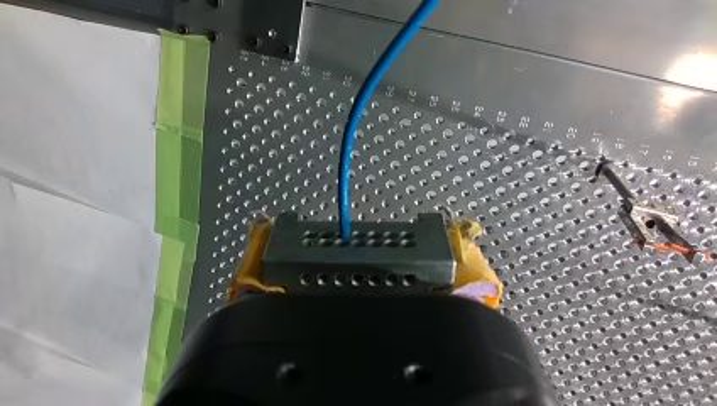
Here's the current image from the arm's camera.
Tell me how far into the scene the spot at <563, 159> sits, measured from the camera. Give it in m. Round it. -> 0.46 m
Report the depth difference of the spot at <105, 51> with respect to the spot at <689, 168>. Give it in m. Round it. -> 0.09 m
In this picture, how far from the camera is the spot at <572, 117> in m? Round it. -> 0.45 m
From this vantage point, how far off is the spot at <202, 24> in m? Round it. -> 0.50 m
How far away from the viewer does the spot at <523, 166> sit in m? Round it. -> 0.47 m
